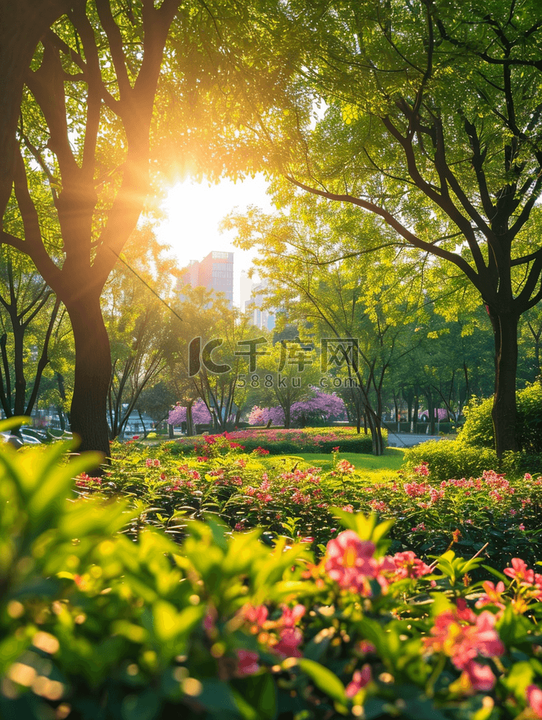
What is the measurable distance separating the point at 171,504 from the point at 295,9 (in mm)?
6147

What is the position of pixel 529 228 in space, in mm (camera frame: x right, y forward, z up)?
(7211, 13008, 3661)

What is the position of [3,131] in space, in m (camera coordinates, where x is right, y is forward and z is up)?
(-1.90, 3.31, 1.62)

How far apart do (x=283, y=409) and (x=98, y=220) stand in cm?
2907

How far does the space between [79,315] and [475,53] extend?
6341 mm

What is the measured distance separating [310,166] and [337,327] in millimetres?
12268

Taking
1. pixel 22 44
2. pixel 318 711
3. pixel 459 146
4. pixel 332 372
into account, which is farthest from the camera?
pixel 332 372

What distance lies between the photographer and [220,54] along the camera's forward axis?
6625mm

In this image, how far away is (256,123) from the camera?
7.94 m

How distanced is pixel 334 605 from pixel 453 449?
10247mm

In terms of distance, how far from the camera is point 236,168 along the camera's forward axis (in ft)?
25.8

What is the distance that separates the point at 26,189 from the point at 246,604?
721 cm

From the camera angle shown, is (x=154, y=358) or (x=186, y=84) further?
(x=154, y=358)

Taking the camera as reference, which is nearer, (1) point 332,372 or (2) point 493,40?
(2) point 493,40

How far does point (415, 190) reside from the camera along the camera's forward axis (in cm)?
1105

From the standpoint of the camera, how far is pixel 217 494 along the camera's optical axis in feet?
14.4

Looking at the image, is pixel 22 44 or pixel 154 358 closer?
pixel 22 44

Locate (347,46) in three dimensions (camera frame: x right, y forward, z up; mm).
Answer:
(1081, 6609, 4443)

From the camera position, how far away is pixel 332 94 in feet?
22.9

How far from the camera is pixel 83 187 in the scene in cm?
633

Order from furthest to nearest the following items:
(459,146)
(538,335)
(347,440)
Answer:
(538,335) > (347,440) > (459,146)

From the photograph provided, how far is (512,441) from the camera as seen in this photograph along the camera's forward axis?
30.2ft

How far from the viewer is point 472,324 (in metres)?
14.5
